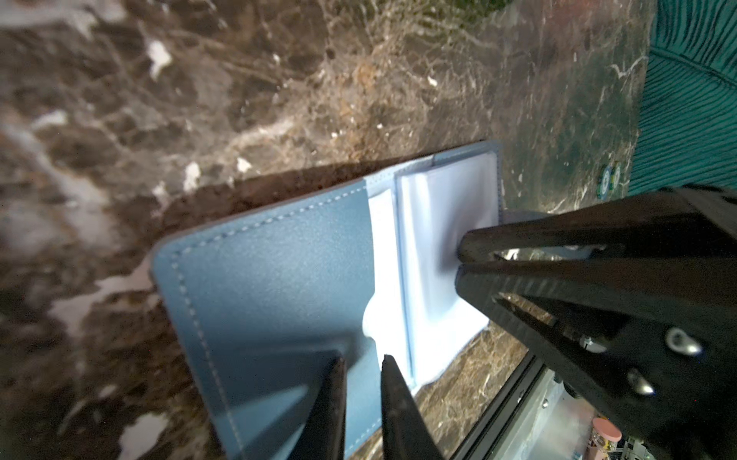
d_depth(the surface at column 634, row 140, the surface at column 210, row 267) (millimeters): 336
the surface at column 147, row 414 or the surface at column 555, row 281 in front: surface at column 147, row 414
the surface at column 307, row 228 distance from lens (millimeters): 79
